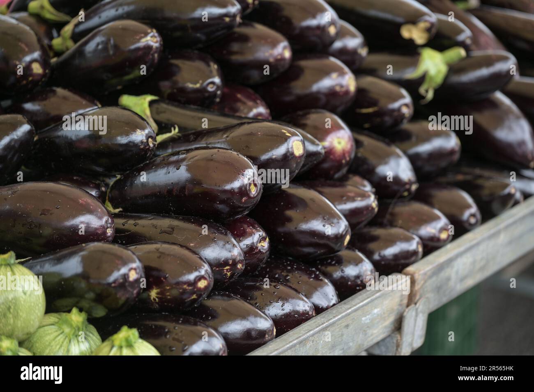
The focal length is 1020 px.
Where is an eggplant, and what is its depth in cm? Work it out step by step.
Location: (189, 185)
Endpoints: (108, 190), (260, 182)
Size in the image = √((260 − 108)² + (190 − 182)²) = 152 px
Real size ≈ 17.2 cm
Distance = focal length × real size ÷ size in the image = 1020 × 17.2 ÷ 152 = 115.4 cm
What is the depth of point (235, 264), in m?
1.139
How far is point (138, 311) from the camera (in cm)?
108.5
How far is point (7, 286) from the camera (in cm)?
99.7
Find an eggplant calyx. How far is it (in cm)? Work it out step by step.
Location: (140, 106)
Endpoints: (124, 94), (157, 124)
Size in the image = √((157 − 124)² + (124 − 94)²) = 45 px
Real size ≈ 5.8 cm
Distance = focal length × real size ÷ size in the image = 1020 × 5.8 ÷ 45 = 131.5 cm
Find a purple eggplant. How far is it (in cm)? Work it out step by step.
Location: (187, 238)
Endpoints: (113, 215), (244, 259)
Size in the image = √((244 − 113)² + (259 − 215)²) = 138 px
Real size ≈ 15.3 cm
Distance = focal length × real size ÷ size in the image = 1020 × 15.3 ÷ 138 = 113.1 cm
